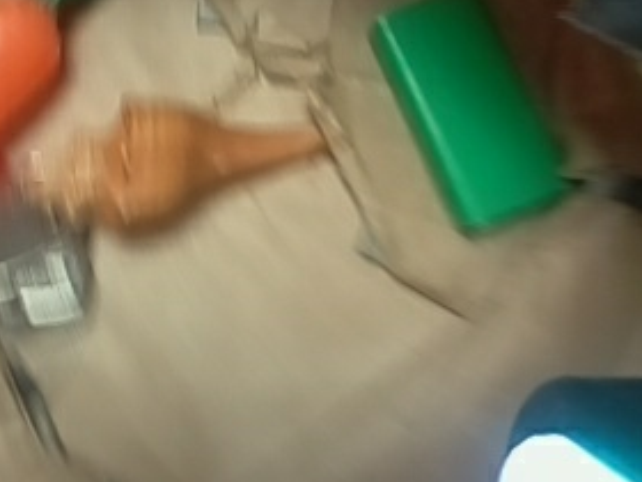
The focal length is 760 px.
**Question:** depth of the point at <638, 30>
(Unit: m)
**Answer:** 0.119 m

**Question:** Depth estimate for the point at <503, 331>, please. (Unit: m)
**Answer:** 0.205 m

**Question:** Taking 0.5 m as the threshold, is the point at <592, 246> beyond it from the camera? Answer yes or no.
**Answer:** no

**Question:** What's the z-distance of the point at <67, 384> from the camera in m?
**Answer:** 0.189 m

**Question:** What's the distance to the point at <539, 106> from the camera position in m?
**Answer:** 0.201 m

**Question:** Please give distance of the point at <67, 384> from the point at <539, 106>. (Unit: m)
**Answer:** 0.140 m

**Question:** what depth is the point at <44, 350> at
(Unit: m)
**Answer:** 0.189 m

